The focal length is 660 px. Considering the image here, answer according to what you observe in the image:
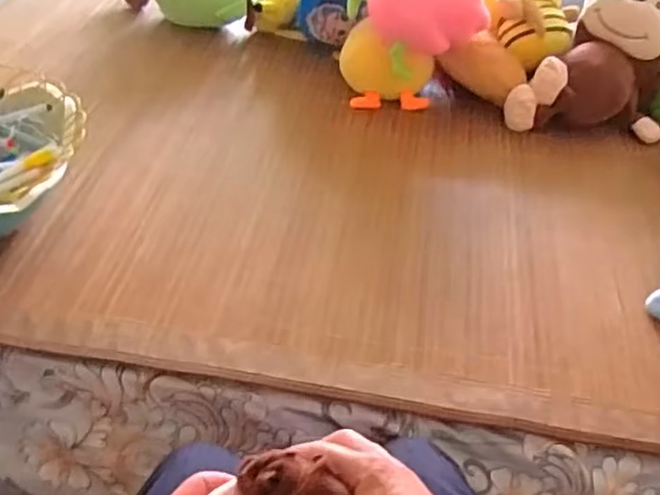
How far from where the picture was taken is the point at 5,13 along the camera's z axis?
1.17 m

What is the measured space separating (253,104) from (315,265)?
38.6 centimetres

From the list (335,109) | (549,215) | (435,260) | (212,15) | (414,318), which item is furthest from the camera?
(212,15)

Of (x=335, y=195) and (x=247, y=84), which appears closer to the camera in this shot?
(x=335, y=195)

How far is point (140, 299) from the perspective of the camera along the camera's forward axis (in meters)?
0.73

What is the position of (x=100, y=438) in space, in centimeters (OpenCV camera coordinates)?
(-24.2, 20.2, 68.6)

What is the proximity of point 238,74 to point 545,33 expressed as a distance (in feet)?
1.66

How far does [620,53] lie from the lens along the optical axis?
1.08m

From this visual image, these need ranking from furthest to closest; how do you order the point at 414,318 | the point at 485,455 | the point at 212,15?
the point at 212,15, the point at 414,318, the point at 485,455

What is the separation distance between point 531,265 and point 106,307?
507 mm

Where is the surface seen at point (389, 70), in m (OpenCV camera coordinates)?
(0.092, -0.268, 1.054)

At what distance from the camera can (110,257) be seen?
30.70 inches

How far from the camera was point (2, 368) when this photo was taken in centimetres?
68.4

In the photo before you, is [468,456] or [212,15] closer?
[468,456]

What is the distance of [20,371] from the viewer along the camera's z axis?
682mm

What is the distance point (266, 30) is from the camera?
1.23 m

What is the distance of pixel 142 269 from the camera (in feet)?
2.52

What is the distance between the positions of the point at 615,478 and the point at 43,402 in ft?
1.94

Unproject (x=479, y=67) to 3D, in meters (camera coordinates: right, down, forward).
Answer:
(0.231, -0.274, 1.052)

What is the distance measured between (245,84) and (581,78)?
1.727 ft

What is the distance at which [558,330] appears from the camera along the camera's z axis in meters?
0.74

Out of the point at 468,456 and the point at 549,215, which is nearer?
the point at 468,456

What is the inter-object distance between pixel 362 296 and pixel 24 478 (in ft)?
1.36
